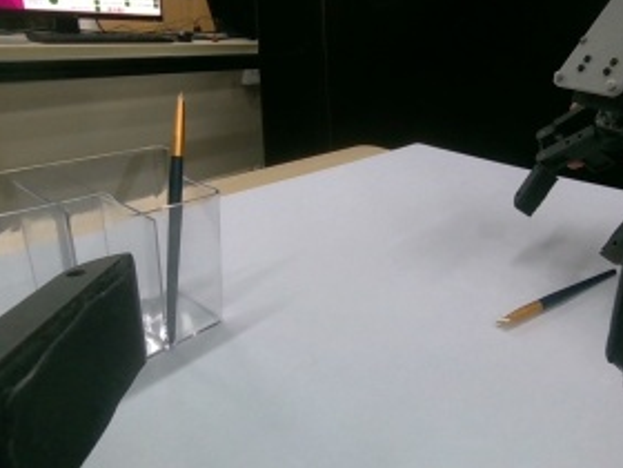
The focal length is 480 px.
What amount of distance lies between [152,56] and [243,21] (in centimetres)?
106.3

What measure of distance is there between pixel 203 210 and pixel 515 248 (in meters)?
0.29

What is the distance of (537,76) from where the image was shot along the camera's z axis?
1.22 meters

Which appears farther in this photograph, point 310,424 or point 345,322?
point 345,322

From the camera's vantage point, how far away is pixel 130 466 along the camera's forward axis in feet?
0.68

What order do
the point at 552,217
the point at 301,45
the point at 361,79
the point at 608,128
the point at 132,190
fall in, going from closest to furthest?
the point at 132,190
the point at 608,128
the point at 552,217
the point at 301,45
the point at 361,79

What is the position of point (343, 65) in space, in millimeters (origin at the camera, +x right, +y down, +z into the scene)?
(108, -559, 1609)

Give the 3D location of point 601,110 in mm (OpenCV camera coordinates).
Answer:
(206, -88, 335)

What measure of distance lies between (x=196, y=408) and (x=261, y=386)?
0.03m

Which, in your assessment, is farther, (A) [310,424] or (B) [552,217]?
(B) [552,217]

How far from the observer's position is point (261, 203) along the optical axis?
1.635ft

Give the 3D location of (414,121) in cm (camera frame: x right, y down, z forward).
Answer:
(33.5, -36.3, 155.4)

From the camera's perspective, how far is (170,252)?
257mm

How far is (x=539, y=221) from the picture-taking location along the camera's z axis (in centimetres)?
48.4

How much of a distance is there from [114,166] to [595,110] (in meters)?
0.35

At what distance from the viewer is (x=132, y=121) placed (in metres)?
1.64

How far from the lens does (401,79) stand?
155.3 cm

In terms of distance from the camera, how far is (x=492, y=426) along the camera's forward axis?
0.766 feet

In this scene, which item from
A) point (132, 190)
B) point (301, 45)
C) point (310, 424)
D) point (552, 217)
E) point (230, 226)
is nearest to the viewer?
point (310, 424)

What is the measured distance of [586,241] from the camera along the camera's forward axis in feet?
1.45

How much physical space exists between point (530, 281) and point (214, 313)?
0.24 m

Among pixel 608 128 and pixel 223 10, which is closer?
pixel 608 128

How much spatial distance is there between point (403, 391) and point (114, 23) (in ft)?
6.61
